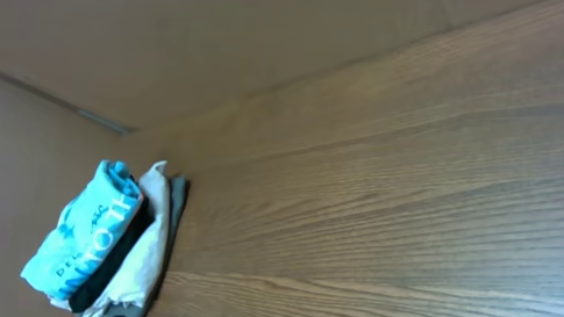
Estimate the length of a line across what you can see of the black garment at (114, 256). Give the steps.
Actual size ≈ 22.4 cm
Edge pixels: (73, 312), (149, 211)
Apparent size = sqrt((149 - 73)^2 + (312 - 211)^2) = 126 px
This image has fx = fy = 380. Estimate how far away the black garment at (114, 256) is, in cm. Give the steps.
Depth = focal length * actual size / apparent size = 380 * 22.4 / 126 = 67.6 cm
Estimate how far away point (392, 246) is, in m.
0.453
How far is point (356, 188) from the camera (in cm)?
51.9
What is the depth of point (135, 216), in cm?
68.1
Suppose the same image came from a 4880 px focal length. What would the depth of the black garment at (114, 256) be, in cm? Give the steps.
Depth = focal length * actual size / apparent size = 4880 * 22.4 / 126 = 867.6 cm
